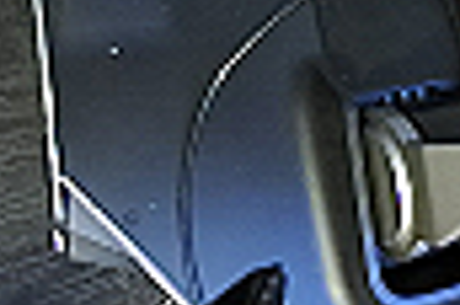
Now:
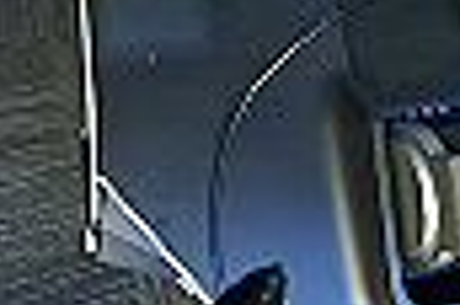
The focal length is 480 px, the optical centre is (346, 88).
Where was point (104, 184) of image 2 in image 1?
[67, 185]
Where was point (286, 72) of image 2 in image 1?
[254, 56]
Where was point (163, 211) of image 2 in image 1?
[130, 210]
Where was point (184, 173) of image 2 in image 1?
[151, 168]
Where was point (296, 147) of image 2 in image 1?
[268, 136]
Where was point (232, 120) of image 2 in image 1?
[200, 108]
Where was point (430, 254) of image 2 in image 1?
[407, 243]
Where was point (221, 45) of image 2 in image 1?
[186, 33]
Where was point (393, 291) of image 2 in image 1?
[371, 282]
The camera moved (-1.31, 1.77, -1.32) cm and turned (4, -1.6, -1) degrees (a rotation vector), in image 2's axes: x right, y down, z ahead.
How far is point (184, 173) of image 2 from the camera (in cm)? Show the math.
Match in image 1: (151, 168)
Lens distortion: small
With the camera's turn undone = (151, 168) rotated by (-4, 1.6, 1) degrees = (162, 198)
Disparity in y = 198 − 173 = 25 px
Pixels from centre = 198 − 88 = 110 px
Depth = (focal length × move down − pixels from centre × move ahead) ÷ disparity = (480 × 1.77 − 110 × (-1.32)) ÷ 25 = (849.6 − (-145.2)) ÷ 25 = 994.8 ÷ 25 = 39.8 cm
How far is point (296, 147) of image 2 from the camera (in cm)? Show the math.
Match in image 1: (268, 136)
Lens distortion: small
With the camera's turn undone = (268, 136) rotated by (-4, 1.6, 1) degrees = (280, 169)
Disparity in y = 169 − 147 = 22 px
Pixels from centre = 169 − 88 = 81 px
Depth = (focal length × move down − pixels from centre × move ahead) ÷ disparity = (480 × 1.77 − 81 × (-1.32)) ÷ 22 = (849.6 − (-106.92)) ÷ 22 = 956.52 ÷ 22 = 43.5 cm
